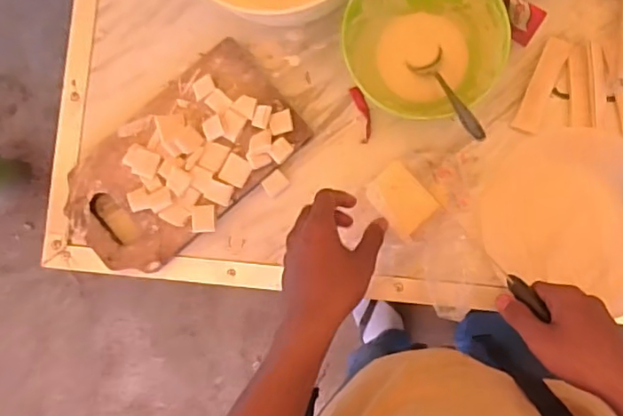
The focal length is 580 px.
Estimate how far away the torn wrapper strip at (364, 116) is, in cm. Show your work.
Opposite edges: (353, 86), (368, 140)
True size ~ 5.9 cm
Size in the image = sqrt((368 - 353)**2 + (140 - 86)**2) = 56 px
Distance from the camera = focal length * true size / size in the image = 580 * 5.9 / 56 = 61.1 cm
